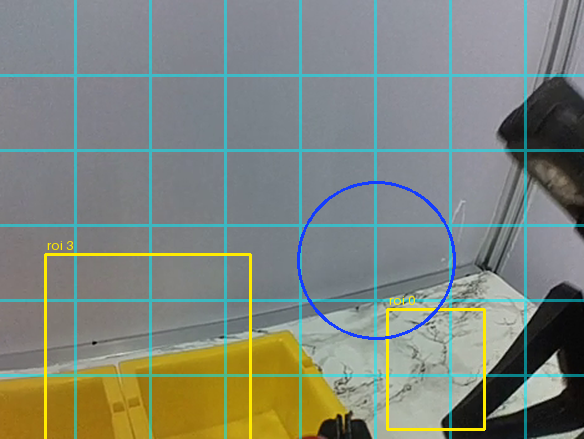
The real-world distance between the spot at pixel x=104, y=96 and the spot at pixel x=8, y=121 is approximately 0.074m.
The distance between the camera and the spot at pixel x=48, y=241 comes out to 0.299m.
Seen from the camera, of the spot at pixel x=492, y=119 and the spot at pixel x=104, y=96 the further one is the spot at pixel x=492, y=119.
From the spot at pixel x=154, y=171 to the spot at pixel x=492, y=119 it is 0.390m.
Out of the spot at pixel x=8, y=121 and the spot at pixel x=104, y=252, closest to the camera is the spot at pixel x=8, y=121.
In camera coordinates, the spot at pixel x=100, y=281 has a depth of 0.336m.
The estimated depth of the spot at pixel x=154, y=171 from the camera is 0.318m.
